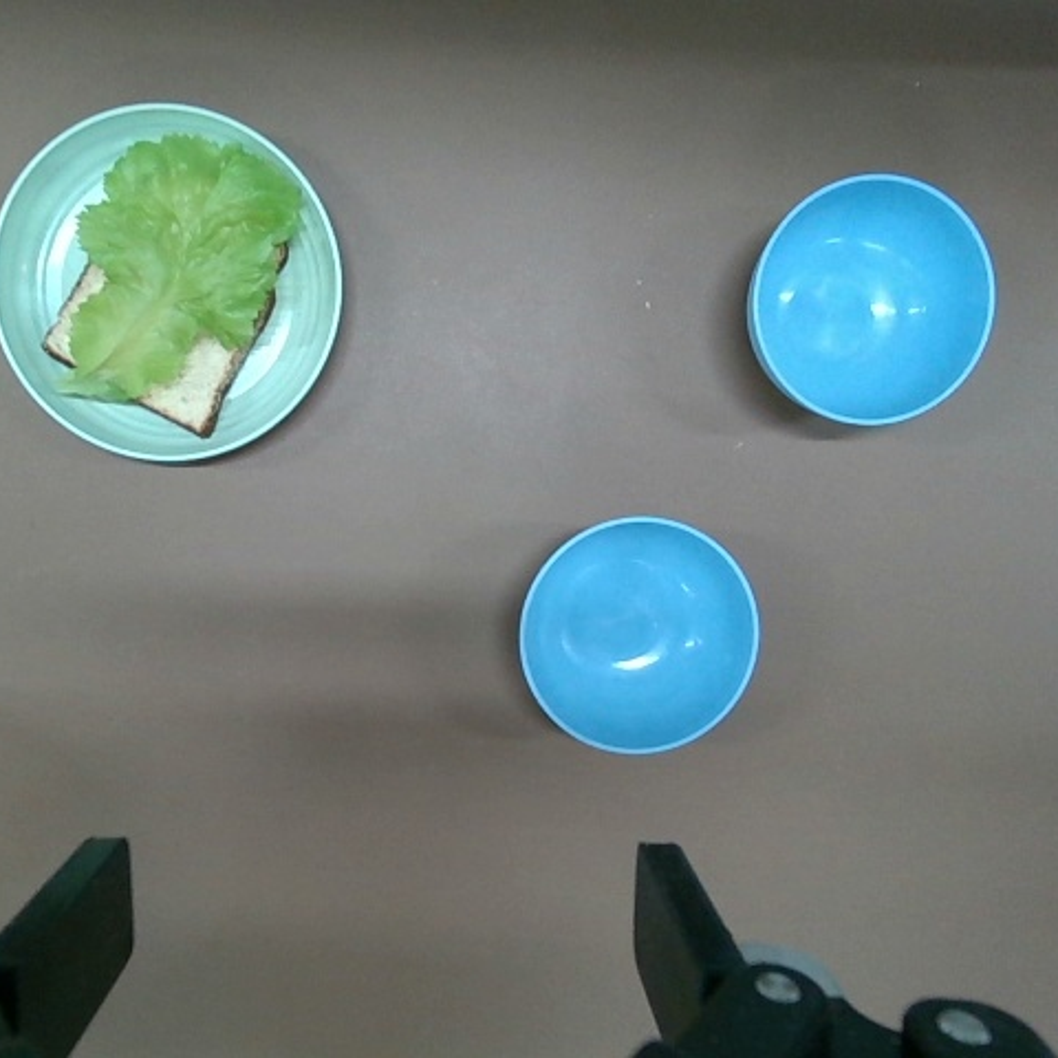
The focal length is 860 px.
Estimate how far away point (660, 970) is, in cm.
13.0
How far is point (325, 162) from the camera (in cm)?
50.2
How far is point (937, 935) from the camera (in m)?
0.55
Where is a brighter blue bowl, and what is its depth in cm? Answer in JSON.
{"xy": [871, 298], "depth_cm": 50.0}
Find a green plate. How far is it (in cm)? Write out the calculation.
Position in the image: (34, 254)
Opposite edges: (6, 203), (325, 362)
Apparent size = sqrt((325 - 6)^2 + (362 - 203)^2) = 356 px
Actual size ≈ 20.1 cm
Distance from the camera = focal length * actual size / apparent size = 860 * 20.1 / 356 = 48.6 cm
